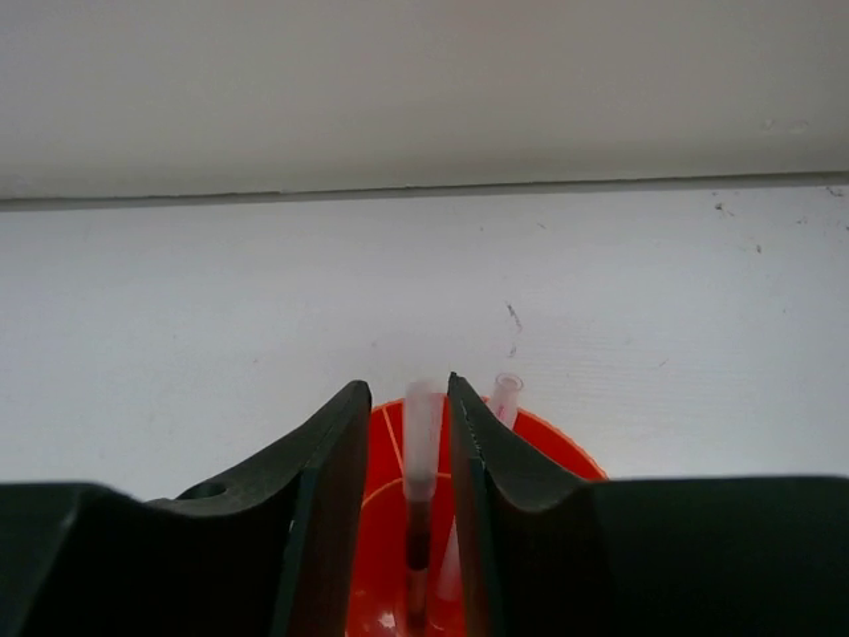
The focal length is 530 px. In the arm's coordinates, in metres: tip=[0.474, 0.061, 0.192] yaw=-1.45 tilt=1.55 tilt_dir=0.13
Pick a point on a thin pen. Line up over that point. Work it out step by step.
Thin pen: pixel (422, 451)
Spot straight below the gripper: (440, 478)
Offset right in the picture ~ -0.008 m
Offset up in the picture ~ 0.016 m
Picture right, in the arm's axes = (cos(yaw), sin(yaw)) = (cos(-1.45), sin(-1.45)) = (0.121, -0.993)
Picture up, in the arm's axes = (-sin(yaw), cos(yaw)) = (0.993, 0.121)
Move = offset right * picture right + offset up * picture up = -0.008 * (0.121, -0.993) + 0.016 * (0.993, 0.121) = (0.015, 0.010) m
New position = tip + move = (0.474, 0.061) + (0.015, 0.010) = (0.489, 0.071) m
Distance to move = sqrt(0.015**2 + 0.010**2) = 0.018 m
Already lined up (within 0.02 m)? 0.018 < 0.02, so yes
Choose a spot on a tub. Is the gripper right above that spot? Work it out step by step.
Tub: pixel (564, 449)
Spot straight below the gripper: (440, 478)
Offset right in the picture ~ 0.049 m
Offset up in the picture ~ 0.012 m
Picture right, in the arm's axes = (cos(yaw), sin(yaw)) = (cos(-1.45), sin(-1.45)) = (0.121, -0.993)
Picture up, in the arm's axes = (-sin(yaw), cos(yaw)) = (0.993, 0.121)
Move = offset right * picture right + offset up * picture up = 0.049 * (0.121, -0.993) + 0.012 * (0.993, 0.121) = (0.018, -0.047) m
New position = tip + move = (0.474, 0.061) + (0.018, -0.047) = (0.492, 0.014) m
Distance to move = sqrt(0.018**2 + (-0.047)**2) = 0.050 m
Lined up (within 0.02 m)? 0.050 >= 0.02, so no
